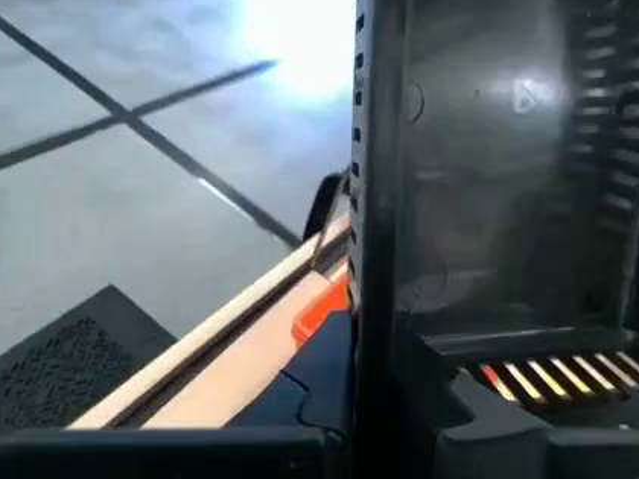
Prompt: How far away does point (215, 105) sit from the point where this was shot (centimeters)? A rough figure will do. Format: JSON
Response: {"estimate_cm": 234}

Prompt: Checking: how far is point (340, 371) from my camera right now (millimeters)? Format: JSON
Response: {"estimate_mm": 74}

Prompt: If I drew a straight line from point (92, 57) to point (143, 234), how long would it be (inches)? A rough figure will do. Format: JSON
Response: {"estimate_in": 49}

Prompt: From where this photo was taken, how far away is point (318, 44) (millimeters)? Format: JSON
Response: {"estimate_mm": 3151}

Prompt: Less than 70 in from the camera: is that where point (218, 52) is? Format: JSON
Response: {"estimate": false}

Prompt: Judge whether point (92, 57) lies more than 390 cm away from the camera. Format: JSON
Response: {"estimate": false}

